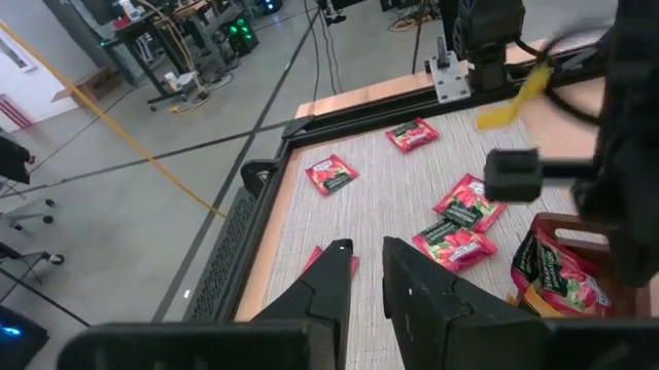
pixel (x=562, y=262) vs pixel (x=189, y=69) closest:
Pixel (x=562, y=262).
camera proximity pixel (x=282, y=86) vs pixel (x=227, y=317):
Pixel (x=227, y=317).
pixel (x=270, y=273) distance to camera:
43cm.
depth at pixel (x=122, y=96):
515cm.
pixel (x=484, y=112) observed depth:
52cm.
